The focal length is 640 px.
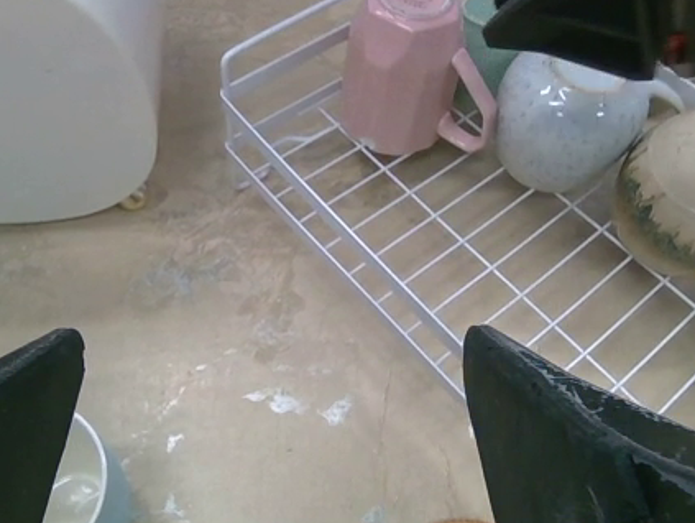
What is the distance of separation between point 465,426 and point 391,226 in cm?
15.9

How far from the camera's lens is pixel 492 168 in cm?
53.4

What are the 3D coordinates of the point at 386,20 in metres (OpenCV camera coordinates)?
(0.024, -0.148, 0.390)

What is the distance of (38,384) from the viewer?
0.12m

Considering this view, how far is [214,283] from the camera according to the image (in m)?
0.46

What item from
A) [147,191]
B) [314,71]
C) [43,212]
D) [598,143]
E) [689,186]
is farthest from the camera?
[314,71]

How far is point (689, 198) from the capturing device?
38.1 centimetres

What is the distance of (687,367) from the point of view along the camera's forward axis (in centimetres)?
45.7

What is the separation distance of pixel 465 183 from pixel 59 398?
0.43 metres

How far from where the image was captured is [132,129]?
15.04 inches

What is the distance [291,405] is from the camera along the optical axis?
42.3cm

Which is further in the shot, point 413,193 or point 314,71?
point 314,71

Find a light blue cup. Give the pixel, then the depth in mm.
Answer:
(79,500), 383 mm

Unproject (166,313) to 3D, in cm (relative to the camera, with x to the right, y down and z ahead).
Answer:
(-12.8, 3.7, 44.8)

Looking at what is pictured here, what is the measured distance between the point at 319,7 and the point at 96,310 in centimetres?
25.9

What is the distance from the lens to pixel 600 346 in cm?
46.0

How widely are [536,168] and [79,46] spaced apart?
11.66 inches

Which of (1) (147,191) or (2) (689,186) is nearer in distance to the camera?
(2) (689,186)
